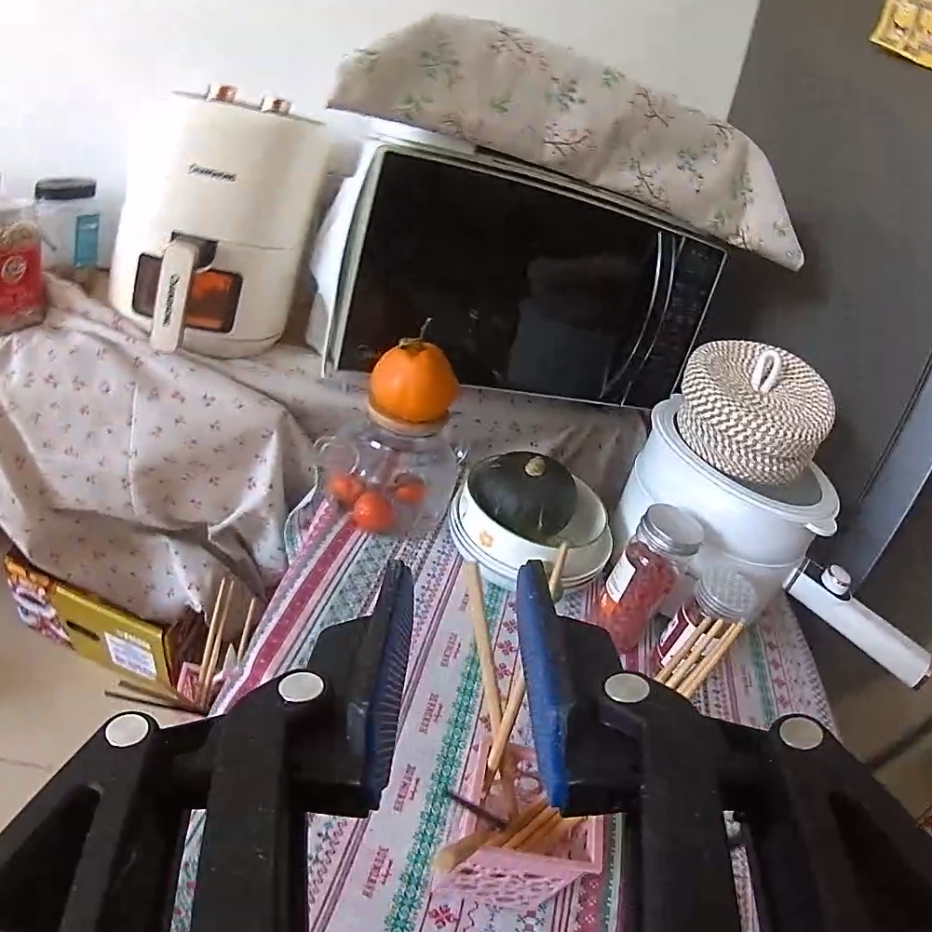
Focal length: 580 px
The cream air fryer gets reached by a sideways scan starting at the image centre if the scan goes which way, right or left?
left
Is the cream air fryer less or more of a hazard to an arm working on the right side of the view than to one on the left?
less
